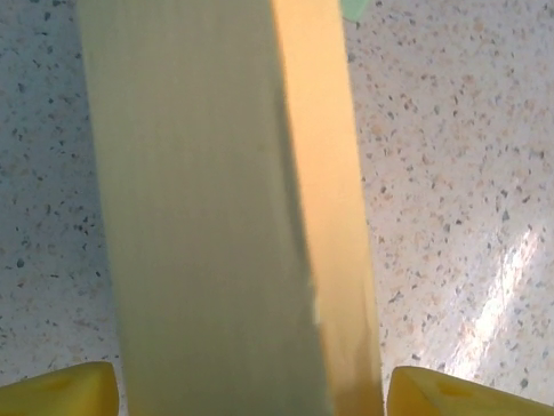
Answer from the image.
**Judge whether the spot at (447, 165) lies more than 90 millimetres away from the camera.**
yep

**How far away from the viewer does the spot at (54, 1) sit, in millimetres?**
about 182 millimetres

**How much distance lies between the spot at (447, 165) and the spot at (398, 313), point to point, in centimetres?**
about 6.7 centimetres

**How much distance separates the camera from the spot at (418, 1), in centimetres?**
about 20.1 centimetres

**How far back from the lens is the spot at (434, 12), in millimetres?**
about 201 millimetres

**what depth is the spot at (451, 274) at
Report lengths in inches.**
about 7.6 inches

